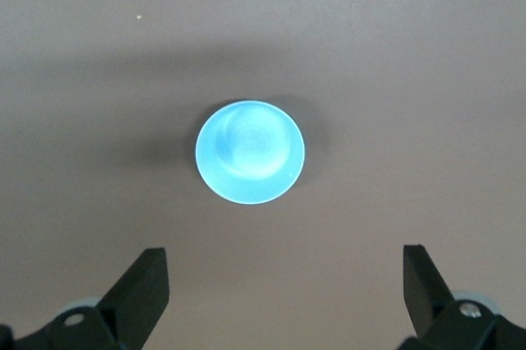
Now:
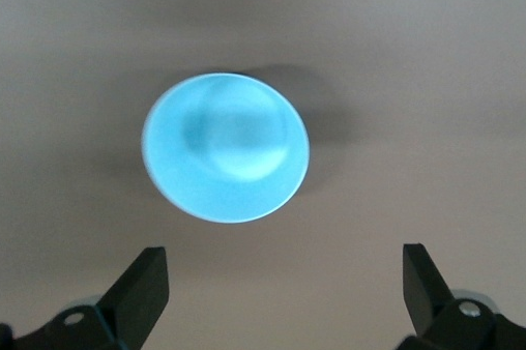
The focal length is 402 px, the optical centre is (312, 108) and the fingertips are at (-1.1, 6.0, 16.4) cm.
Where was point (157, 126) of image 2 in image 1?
[201, 139]
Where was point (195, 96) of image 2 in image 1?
[225, 119]
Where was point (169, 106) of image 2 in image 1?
[209, 126]
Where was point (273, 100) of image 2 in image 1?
[279, 117]
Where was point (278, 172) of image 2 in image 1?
[281, 168]
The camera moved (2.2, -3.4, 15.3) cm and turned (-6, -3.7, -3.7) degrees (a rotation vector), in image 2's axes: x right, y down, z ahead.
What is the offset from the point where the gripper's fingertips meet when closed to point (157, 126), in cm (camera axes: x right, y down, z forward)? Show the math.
Same point in image 1: (201, 139)
Lens distortion: small
Corrected for the turn = (201, 139) rotated by (6, 3.7, 3.7) degrees = (228, 90)
Parallax in x = 228 - 157 = 71 px
Pixels from centre = 228 - 312 = -84 px
Depth = (focal length · move right - pixels from centre · move ahead) / parallax = (402 · 2.2 - (-84) · 15.3) / 71 = (884.4 - (-1285.2)) / 71 = 2169.6 / 71 = 30.6 cm
Right of the camera = (x - centre x) · depth / focal length = (157 - 312) · 30.6 / 402 = -11.8 cm
Down from the camera = (y - centre y) · depth / focal length = (126 - 108) · 30.6 / 402 = 1.4 cm
From the fingertips = (right, down, depth) - fingertips = (-11.8, 1.4, 30.6) - (-1.1, 6.0, 16.4) = (-10.7, -4.6, 14.2) cm
Between the fingers? no
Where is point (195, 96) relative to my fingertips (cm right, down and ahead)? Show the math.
Same point in image 1: (225, 119)
Lens distortion: small
Corrected for the turn = (225, 119) rotated by (6, 3.7, 3.7) degrees = (252, 72)
Parallax in x = 252 - 195 = 57 px
Pixels from centre = 252 - 312 = -60 px
Depth = (focal length · move right - pixels from centre · move ahead) / parallax = (402 · 2.2 - (-60) · 15.3) / 57 = (884.4 - (-918)) / 57 = 1802.4 / 57 = 31.6 cm
Right of the camera = (x - centre x) · depth / focal length = (195 - 312) · 31.6 / 402 = -9.2 cm
Down from the camera = (y - centre y) · depth / focal length = (96 - 108) · 31.6 / 402 = -0.9 cm
From the fingertips = (right, down, depth) - fingertips = (-9.2, -0.9, 31.6) - (-1.1, 6.0, 16.4) = (-8.1, -6.9, 15.2) cm
Between the fingers? no
